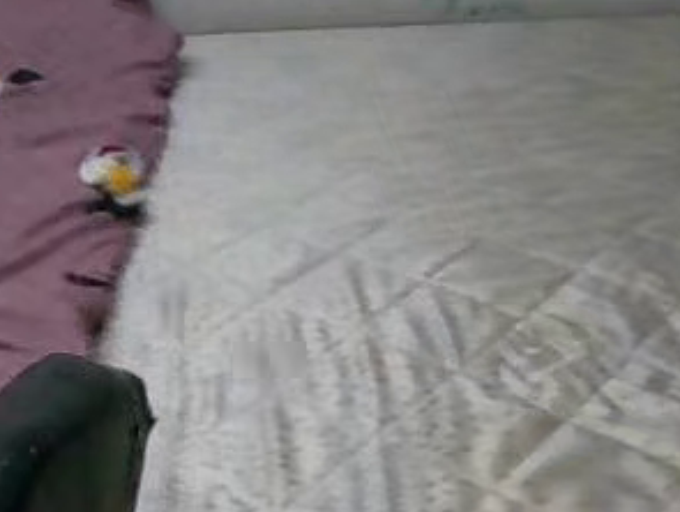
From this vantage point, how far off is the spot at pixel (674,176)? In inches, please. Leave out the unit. 38.2
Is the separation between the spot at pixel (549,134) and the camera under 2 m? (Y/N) Y
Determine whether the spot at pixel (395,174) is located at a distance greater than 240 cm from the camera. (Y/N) N
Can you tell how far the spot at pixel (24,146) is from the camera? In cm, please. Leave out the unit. 99.4
